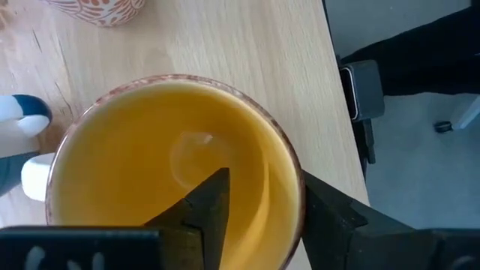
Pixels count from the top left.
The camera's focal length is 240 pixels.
Teleop check — nudging the hand 38 mm forward, would it still be short of the blue mug? (yes/no) yes
what's the side-to-side gap from the fingers to the blue mug
I need it in millimeters. No need to be exact. left: 145 mm
